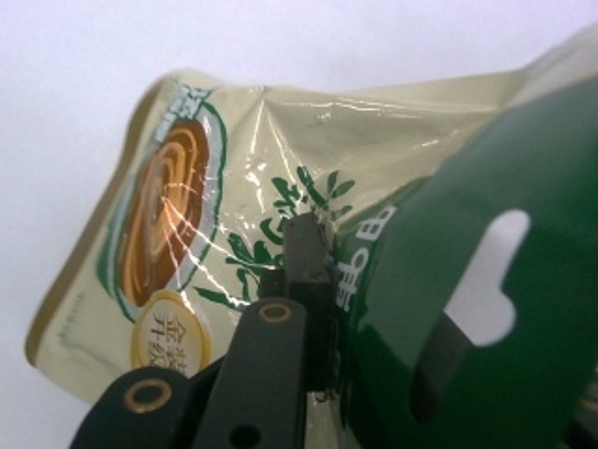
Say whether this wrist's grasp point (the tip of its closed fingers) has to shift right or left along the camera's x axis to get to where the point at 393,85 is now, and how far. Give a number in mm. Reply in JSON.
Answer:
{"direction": "right", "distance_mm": 31}

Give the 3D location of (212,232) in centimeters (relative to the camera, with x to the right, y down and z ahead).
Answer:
(-2.9, 0.3, 13.6)

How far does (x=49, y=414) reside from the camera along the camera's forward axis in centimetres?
13.7

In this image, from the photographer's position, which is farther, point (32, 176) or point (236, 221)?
point (32, 176)

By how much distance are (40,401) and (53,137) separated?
0.346 feet

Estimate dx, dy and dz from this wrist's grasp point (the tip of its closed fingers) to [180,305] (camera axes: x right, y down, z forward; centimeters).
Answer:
(-4.2, 1.9, 1.5)

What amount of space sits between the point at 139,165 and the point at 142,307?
0.194 ft

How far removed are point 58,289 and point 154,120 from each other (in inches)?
2.97

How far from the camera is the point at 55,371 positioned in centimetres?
14.1

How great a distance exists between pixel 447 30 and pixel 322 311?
0.130 metres

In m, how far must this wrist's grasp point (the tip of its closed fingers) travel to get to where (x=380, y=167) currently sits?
0.039

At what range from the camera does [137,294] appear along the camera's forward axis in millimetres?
135

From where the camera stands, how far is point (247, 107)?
0.510 ft

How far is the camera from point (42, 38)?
0.616 ft

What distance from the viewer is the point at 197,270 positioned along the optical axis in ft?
0.431

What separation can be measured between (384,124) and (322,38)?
0.053 m

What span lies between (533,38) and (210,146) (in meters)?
0.125

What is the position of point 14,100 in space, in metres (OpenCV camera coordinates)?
(-0.130, -0.057, 0.179)

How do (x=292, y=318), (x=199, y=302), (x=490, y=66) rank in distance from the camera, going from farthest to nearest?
(x=490, y=66) → (x=199, y=302) → (x=292, y=318)

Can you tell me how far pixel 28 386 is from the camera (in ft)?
0.462

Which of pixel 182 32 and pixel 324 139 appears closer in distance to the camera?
pixel 324 139

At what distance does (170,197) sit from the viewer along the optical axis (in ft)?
0.480

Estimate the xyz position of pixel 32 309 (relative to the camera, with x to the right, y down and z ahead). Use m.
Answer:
(-0.101, 0.032, 0.149)

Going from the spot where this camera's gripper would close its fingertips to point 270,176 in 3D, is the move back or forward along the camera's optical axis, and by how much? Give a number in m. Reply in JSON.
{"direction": "forward", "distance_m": 0.029}

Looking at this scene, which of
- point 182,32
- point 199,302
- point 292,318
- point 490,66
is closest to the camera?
point 292,318

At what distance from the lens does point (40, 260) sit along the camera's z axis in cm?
15.4

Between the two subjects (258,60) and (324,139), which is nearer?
(324,139)
